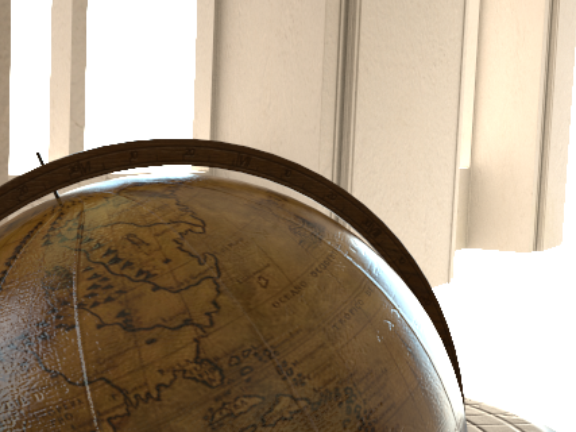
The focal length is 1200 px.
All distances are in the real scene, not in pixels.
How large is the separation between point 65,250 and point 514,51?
15527 millimetres

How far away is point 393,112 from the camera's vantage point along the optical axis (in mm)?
10576

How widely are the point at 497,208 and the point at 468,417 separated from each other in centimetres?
1495

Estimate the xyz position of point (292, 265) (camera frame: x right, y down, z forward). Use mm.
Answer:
(6, 66, 1611)

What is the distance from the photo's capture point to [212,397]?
57.5 inches

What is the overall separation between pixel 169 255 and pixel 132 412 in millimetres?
224

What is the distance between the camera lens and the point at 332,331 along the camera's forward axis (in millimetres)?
1565

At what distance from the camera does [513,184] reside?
1665 centimetres

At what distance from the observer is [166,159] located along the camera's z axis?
5.97 ft

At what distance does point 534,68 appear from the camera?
16.5 meters

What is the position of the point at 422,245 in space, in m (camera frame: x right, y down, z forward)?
(1.32, 0.28, 11.66)

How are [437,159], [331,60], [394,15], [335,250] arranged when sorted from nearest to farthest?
[335,250] < [331,60] < [394,15] < [437,159]

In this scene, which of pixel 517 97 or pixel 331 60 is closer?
pixel 331 60

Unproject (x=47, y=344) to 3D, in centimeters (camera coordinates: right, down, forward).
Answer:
(-30, 16, 150)

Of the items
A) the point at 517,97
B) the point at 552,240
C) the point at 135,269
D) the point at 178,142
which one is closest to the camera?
the point at 135,269

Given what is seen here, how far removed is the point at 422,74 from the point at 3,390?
10038 millimetres

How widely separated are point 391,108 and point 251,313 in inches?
359

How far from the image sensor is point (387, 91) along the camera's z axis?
10.4m

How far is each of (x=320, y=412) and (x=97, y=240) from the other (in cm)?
37

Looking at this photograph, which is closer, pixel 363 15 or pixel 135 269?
pixel 135 269

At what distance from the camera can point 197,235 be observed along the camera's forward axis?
161cm

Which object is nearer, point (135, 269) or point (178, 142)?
point (135, 269)

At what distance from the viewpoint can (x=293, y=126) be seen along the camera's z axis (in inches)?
370
